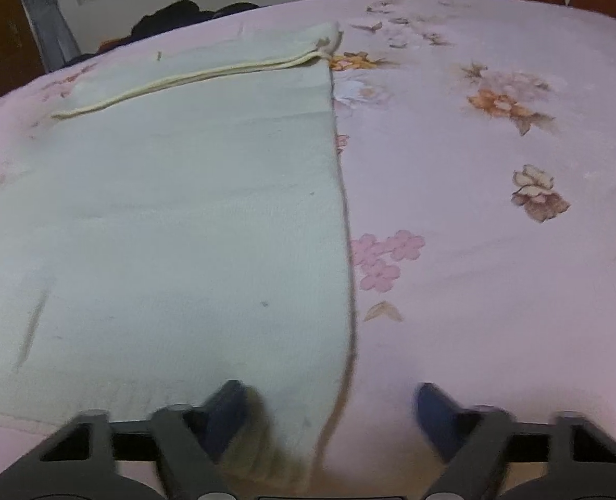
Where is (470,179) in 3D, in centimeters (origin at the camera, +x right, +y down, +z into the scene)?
(10.8, -5.0, 24.2)

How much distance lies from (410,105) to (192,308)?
25.2cm

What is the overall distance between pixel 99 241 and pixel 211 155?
0.351 ft

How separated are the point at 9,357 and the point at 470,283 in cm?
27.4

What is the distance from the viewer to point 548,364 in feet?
0.486

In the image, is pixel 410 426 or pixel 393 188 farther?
pixel 393 188

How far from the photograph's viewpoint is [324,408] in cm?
14.9

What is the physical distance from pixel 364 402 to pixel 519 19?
2.363 ft

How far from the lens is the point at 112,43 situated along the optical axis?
1477mm

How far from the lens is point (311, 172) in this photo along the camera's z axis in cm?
25.9

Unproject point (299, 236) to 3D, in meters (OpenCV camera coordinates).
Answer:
(-0.005, -0.008, 0.218)

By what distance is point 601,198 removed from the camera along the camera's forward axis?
22.0cm

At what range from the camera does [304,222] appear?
22.5 centimetres

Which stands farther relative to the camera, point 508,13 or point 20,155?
point 508,13

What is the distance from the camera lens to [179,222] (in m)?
0.240

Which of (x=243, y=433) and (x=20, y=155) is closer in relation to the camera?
(x=243, y=433)

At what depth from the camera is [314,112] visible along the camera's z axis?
0.320 metres
